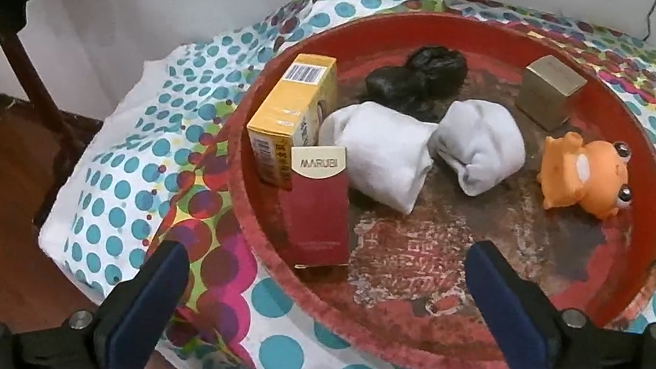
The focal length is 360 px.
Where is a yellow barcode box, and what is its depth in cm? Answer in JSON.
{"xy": [291, 113], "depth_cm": 21.1}
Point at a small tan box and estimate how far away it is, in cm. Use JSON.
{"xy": [547, 87], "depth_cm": 24.4}
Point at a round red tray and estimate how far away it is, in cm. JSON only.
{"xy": [400, 301], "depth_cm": 17.8}
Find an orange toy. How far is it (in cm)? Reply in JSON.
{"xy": [582, 173], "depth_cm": 18.0}
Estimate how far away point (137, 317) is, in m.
0.070
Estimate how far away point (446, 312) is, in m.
0.170
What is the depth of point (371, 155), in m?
0.200
